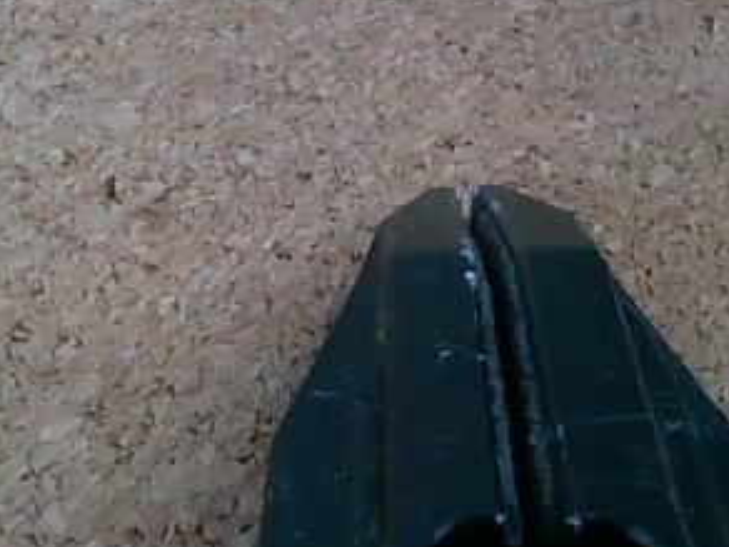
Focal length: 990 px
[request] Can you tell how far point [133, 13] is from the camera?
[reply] 0.123m, roughly.
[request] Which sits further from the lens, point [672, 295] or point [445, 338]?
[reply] It's point [672, 295].
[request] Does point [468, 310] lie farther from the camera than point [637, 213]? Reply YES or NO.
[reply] NO
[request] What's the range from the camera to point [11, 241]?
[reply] The depth is 0.107m.
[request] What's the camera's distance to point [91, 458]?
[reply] I'd estimate 0.096m.
